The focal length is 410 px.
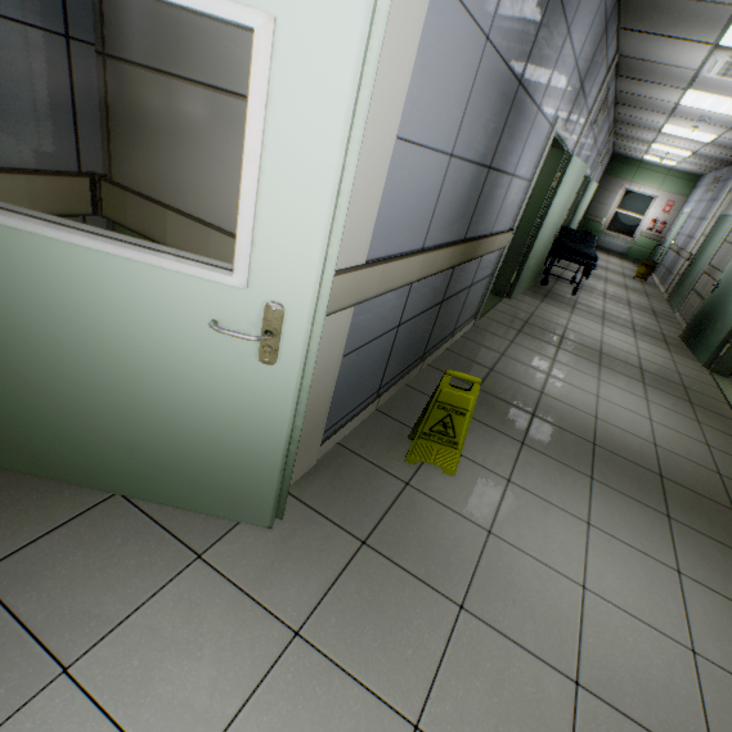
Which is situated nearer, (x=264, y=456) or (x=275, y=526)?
(x=264, y=456)

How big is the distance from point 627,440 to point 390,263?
276 cm

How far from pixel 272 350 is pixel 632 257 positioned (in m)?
18.5

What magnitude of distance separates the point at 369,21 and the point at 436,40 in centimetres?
73

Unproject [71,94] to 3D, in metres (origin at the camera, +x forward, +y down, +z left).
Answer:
(1.74, -1.10, 1.19)

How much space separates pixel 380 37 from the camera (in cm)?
104

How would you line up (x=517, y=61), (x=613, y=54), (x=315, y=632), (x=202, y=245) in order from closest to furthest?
(x=315, y=632), (x=202, y=245), (x=517, y=61), (x=613, y=54)

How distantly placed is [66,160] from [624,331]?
7144mm

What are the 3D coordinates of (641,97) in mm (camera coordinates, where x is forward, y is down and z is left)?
(6926, -4532, -4660)

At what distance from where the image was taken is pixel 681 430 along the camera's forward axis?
150 inches

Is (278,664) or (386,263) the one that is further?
(386,263)

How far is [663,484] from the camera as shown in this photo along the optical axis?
293cm

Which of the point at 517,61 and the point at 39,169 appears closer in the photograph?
the point at 39,169

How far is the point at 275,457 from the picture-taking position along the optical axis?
1.62 m

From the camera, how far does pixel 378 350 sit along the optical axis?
2.47 m

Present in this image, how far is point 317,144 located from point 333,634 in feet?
5.40

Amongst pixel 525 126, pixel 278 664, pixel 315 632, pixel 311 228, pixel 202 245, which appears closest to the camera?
pixel 311 228

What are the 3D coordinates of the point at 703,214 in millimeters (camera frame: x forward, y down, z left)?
(10913, -4075, -9090)

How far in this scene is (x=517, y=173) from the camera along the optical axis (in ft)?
11.7

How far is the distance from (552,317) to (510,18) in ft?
15.5

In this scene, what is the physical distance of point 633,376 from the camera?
477 centimetres

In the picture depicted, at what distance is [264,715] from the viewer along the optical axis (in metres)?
1.27

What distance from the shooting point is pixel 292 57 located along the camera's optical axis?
1022mm
